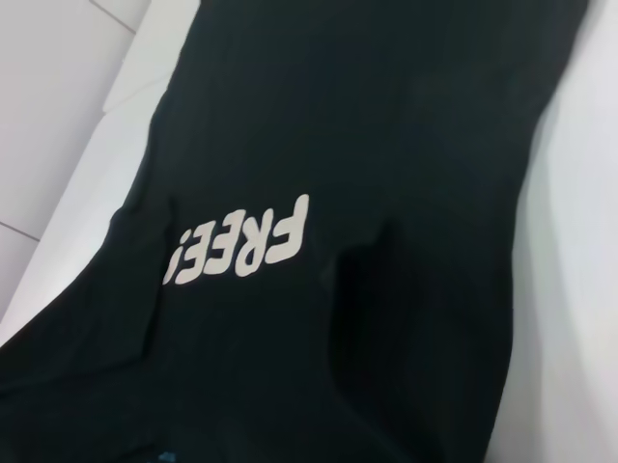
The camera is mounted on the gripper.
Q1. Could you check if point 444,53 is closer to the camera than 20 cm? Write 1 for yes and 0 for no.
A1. 0

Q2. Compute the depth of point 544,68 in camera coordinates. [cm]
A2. I'd say 30 cm.

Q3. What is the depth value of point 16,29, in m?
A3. Around 0.91 m.

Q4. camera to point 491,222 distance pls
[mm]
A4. Depth: 285 mm.

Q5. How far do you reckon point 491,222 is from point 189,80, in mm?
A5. approx 493 mm

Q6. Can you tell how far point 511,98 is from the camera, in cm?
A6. Somewhere near 31 cm.

